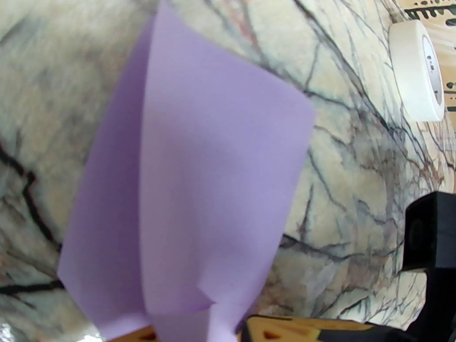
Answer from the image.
**Which way should a virtual pan shift the view, left or right, so that the white tape roll drifts toward the centre? Answer in JSON.**
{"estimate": "right"}

**If the white tape roll were shoved to the left across the picture, would it head toward the edge or the middle? Answer in JSON.**
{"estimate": "the middle"}

